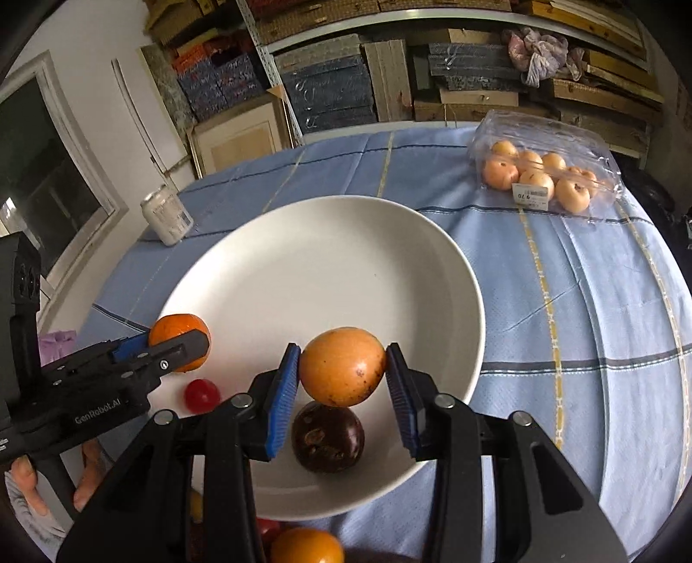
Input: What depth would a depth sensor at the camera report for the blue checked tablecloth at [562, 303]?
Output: 0.147 m
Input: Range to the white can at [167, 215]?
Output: 0.330 m
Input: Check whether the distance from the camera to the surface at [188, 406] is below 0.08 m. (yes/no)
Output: No
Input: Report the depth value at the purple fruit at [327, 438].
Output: 0.113 m
